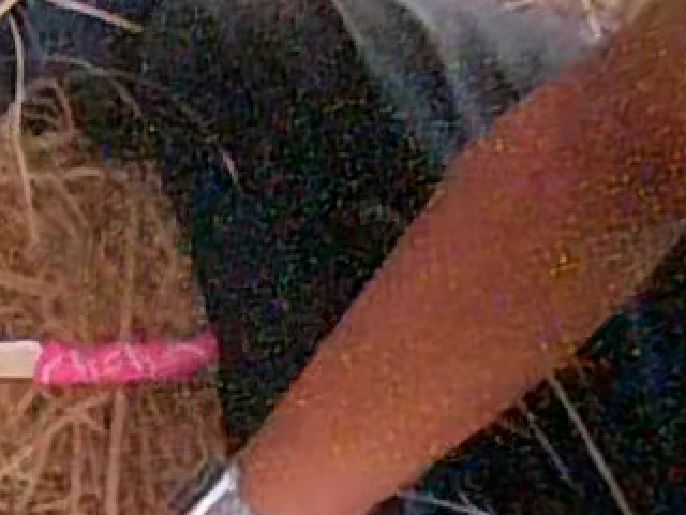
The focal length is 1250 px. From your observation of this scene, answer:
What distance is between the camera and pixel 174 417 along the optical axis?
659 millimetres

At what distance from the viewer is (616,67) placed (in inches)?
20.51

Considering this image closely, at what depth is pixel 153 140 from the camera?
2.272ft

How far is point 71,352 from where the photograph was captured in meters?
0.657

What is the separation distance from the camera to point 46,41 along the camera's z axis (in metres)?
0.675

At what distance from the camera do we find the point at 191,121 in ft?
2.251

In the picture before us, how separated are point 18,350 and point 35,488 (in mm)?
74

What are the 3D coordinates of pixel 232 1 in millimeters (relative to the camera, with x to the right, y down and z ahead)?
(-59, -137, 661)

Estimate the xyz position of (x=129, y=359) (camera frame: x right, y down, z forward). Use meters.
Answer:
(-0.114, 0.055, 0.663)

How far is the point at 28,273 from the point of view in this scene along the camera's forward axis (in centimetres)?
68.9

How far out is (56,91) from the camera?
0.686 m

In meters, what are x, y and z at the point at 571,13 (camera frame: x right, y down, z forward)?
(0.137, -0.148, 0.778)

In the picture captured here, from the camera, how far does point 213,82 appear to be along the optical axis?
67.9 centimetres
